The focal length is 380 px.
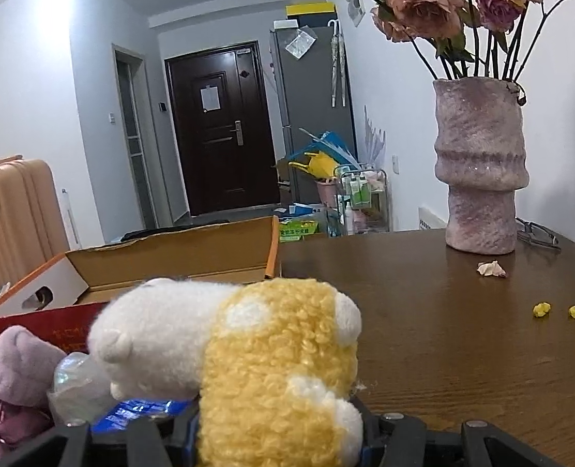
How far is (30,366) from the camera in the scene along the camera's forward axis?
206 millimetres

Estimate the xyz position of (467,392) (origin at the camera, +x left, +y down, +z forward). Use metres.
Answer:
(-0.129, 0.106, 0.233)

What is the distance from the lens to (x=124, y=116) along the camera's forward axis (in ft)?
11.15

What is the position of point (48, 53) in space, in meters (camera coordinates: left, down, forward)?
(1.773, -1.489, 2.309)

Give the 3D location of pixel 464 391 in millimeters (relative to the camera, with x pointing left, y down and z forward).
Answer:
(-126, 106, 234)

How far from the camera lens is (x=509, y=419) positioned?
199 millimetres

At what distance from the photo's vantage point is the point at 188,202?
4.93 m

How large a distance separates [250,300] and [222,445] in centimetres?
5.3

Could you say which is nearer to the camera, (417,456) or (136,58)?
(417,456)

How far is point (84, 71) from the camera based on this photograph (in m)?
2.55

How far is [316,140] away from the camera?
259.3cm

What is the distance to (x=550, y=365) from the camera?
0.24 m

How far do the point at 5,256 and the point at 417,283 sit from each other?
608 millimetres

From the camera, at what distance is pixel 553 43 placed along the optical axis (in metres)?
0.48

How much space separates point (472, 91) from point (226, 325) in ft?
1.46

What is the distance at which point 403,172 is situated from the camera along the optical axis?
1.72 m

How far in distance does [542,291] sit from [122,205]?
325.7cm

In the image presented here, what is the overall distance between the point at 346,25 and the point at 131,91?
235.7 centimetres

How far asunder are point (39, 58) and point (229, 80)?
2.52 m

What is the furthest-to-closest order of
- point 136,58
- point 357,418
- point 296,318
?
point 136,58 > point 296,318 > point 357,418

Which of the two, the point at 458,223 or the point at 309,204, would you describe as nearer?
the point at 458,223

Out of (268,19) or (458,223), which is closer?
(458,223)

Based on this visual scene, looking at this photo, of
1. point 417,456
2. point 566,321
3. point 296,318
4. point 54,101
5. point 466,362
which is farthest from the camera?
point 54,101
